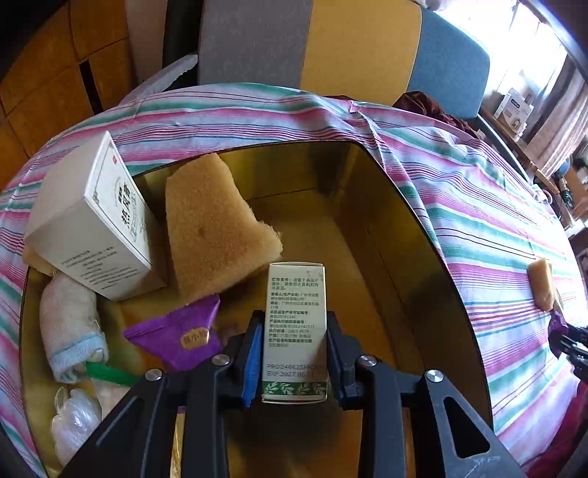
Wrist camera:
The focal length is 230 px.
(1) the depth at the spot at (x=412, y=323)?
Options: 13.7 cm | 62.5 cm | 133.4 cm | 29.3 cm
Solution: 13.7 cm
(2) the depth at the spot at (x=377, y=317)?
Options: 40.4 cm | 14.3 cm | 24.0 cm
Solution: 14.3 cm
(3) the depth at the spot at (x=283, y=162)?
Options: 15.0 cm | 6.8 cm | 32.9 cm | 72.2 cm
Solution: 15.0 cm
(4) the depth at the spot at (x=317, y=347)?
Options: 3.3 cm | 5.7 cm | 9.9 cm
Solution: 9.9 cm
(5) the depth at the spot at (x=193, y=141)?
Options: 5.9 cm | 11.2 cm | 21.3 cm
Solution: 21.3 cm
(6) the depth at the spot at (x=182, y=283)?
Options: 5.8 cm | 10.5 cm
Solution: 10.5 cm
